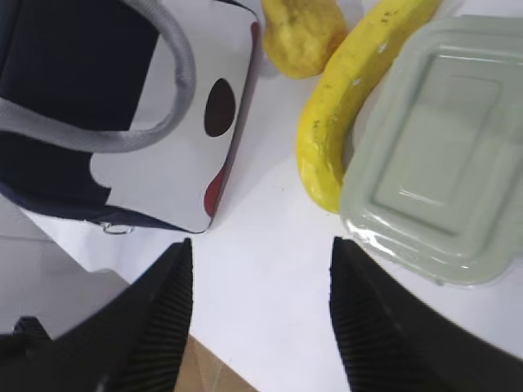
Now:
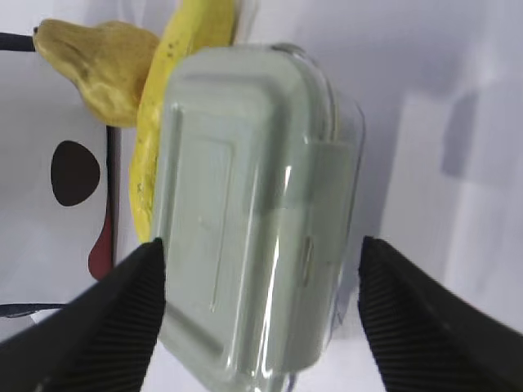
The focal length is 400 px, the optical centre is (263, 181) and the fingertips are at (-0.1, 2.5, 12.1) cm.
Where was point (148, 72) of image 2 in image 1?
[349, 31]
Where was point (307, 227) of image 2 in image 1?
out of view
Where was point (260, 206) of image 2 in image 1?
out of view
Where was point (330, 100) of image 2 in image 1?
out of view
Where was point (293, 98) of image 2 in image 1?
out of view
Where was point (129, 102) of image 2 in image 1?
[318, 54]
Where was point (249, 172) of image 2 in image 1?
out of view
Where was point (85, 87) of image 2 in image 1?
[287, 31]
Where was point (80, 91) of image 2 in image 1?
[277, 34]
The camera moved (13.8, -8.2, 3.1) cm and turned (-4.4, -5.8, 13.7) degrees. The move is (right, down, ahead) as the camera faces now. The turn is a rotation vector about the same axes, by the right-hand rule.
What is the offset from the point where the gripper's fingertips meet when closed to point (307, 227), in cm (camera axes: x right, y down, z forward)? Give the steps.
Match in image 1: out of view, so can't triangulate
Estimated depth ≈ 14.3 cm
Right of the camera = (x - centre x) · depth / focal length = (307 - 263) · 14.3 / 400 = 1.6 cm
Down from the camera = (y - centre y) · depth / focal length = (227 - 181) · 14.3 / 400 = 1.6 cm
Offset = (right, down, depth) - fingertips = (1.6, 1.6, 14.3) - (-0.1, 2.5, 12.1) = (1.7, -0.9, 2.2) cm
Between the fingers? no
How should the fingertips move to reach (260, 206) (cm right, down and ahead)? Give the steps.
Match in image 1: out of view, so can't triangulate
Estimated depth ≈ 14.7 cm
Right of the camera = (x - centre x) · depth / focal length = (260 - 263) · 14.7 / 400 = -0.1 cm
Down from the camera = (y - centre y) · depth / focal length = (206 - 181) · 14.7 / 400 = 0.9 cm
Offset = (right, down, depth) - fingertips = (-0.1, 0.9, 14.7) - (-0.1, 2.5, 12.1) = (0.0, -1.6, 2.6) cm
Between the fingers? no
